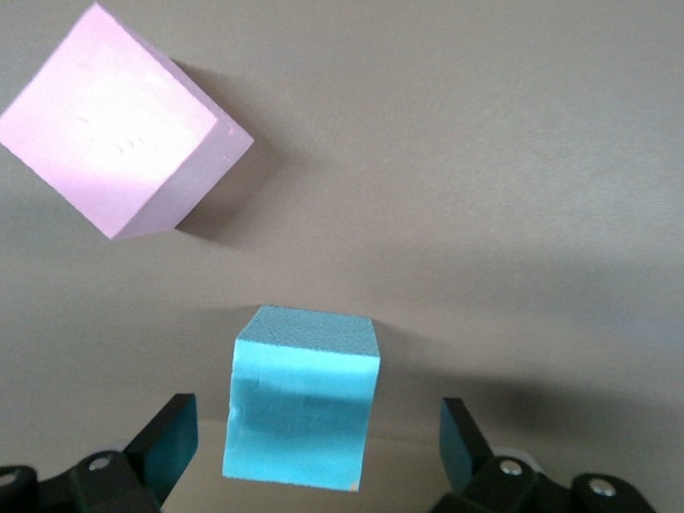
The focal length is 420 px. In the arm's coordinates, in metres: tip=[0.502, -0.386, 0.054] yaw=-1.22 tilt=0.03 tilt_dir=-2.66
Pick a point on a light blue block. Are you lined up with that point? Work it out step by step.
Light blue block: pixel (304, 413)
Going straight down, the gripper lands at: (320, 409)
Error right in the picture: about -0.007 m
Error up in the picture: about -0.002 m
Picture right, in the arm's axes = (cos(yaw), sin(yaw)) = (cos(-1.22), sin(-1.22)) = (0.344, -0.939)
Picture up, in the arm's axes = (-sin(yaw), cos(yaw)) = (0.939, 0.344)
Move = error right * picture right + error up * picture up = -0.007 * (0.344, -0.939) + (-0.002) * (0.939, 0.344) = (-0.004, 0.006) m
New position = tip + move = (0.502, -0.386) + (-0.004, 0.006) = (0.498, -0.380) m
Length of the move = sqrt((-0.004)^2 + 0.006^2) = 0.007 m
Lined up (within 0.02 m)? 0.007 < 0.02, so yes
